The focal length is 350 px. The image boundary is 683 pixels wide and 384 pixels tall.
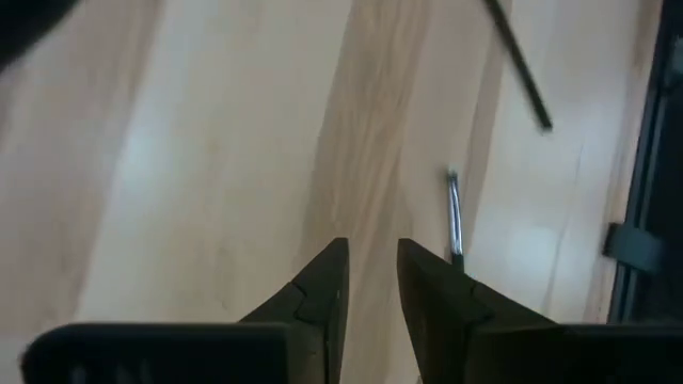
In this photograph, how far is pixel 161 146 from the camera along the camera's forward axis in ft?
0.54

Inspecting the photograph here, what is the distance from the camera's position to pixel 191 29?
0.17m

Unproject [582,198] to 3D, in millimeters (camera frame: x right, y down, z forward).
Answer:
(168, 3, 242)

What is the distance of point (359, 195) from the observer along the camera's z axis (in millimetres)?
195

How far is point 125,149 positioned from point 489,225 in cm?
20.8

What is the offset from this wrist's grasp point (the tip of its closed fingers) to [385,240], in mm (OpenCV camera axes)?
(14, 7, 90)

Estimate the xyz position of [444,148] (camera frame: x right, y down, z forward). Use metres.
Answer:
(0.061, -0.028, 0.210)

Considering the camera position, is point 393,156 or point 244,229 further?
point 393,156

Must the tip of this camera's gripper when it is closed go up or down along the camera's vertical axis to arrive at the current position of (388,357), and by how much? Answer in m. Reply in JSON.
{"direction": "down", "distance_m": 0.076}

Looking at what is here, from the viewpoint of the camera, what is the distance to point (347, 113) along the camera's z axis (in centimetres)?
19.2

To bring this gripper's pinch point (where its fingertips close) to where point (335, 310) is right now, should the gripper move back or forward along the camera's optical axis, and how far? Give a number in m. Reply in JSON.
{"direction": "back", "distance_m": 0.041}

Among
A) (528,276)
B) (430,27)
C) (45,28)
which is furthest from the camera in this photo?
(528,276)

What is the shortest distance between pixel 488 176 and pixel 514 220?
0.04m

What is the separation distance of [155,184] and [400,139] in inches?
5.19

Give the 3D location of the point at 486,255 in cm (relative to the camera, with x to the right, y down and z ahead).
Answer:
(9.1, 3.8, 22.0)

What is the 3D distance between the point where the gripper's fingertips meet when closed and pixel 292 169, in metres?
0.09

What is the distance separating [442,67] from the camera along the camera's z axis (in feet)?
0.69

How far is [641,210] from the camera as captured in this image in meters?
0.26

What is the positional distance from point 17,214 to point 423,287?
176 mm

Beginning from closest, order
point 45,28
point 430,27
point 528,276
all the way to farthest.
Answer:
point 45,28 < point 430,27 < point 528,276

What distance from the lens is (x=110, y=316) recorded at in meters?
0.16

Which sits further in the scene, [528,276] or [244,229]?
[528,276]

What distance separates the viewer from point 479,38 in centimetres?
21.6

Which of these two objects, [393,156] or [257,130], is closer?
[257,130]

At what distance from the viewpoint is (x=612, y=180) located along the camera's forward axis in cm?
25.0

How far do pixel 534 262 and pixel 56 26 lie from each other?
294mm
